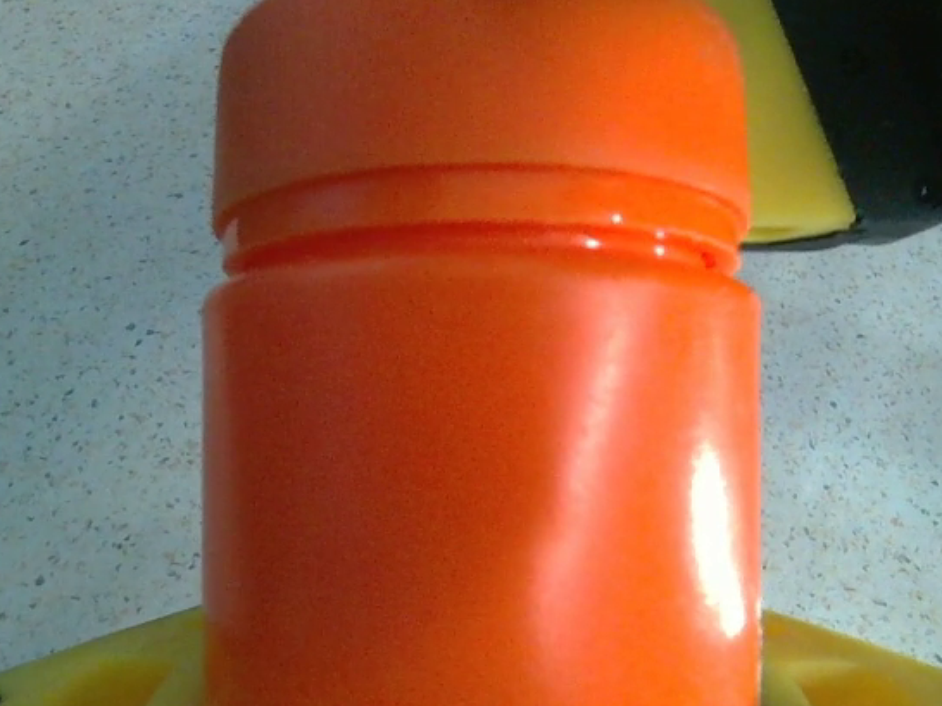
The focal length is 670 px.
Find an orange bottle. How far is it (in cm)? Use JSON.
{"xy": [483, 327], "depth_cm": 5.3}
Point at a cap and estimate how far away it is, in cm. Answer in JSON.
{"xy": [549, 97], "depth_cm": 5.6}
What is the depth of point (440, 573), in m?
0.053
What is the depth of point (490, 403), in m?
0.053
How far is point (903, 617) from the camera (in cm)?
28.2
